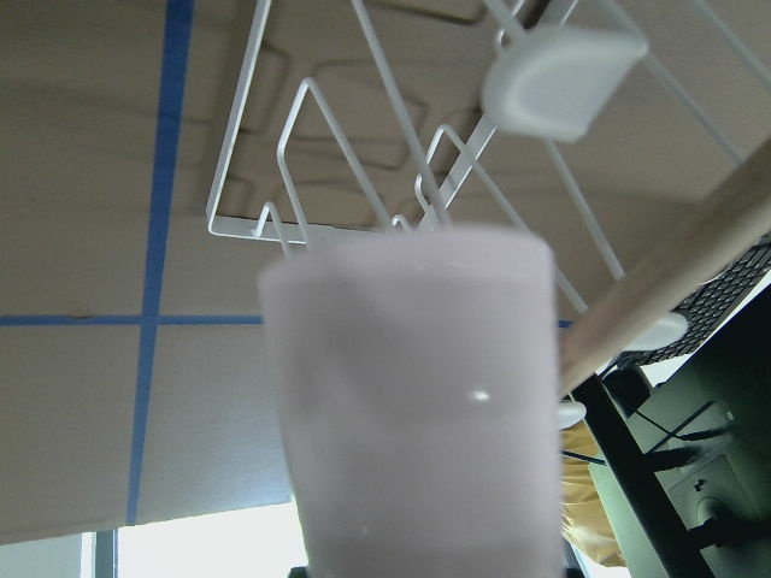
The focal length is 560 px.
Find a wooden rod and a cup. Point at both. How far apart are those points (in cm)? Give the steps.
Wooden rod: at (731, 217), depth ≈ 11.2 cm
Cup: at (413, 342), depth ≈ 8.9 cm
Gap across the image ≈ 6.9 cm
Depth gap = 11.2 - 8.9 = 2.3 cm
Total distance = sqrt(gap across the image^2 + depth gap^2) = sqrt(6.9^2 + 2.3^2) = 7.3 cm
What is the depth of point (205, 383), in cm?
43.5
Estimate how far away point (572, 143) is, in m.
0.333
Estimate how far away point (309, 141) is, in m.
0.278
